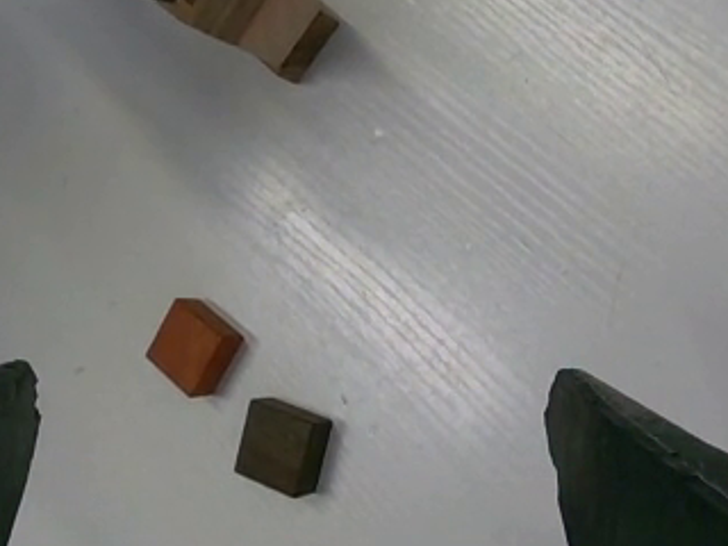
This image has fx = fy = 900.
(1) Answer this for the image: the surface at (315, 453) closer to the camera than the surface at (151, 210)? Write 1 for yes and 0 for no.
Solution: 1
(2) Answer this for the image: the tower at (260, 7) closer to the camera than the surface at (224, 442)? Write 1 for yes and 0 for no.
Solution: 1
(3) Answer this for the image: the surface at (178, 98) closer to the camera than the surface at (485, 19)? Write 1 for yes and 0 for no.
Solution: 0
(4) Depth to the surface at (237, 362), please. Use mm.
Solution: 361
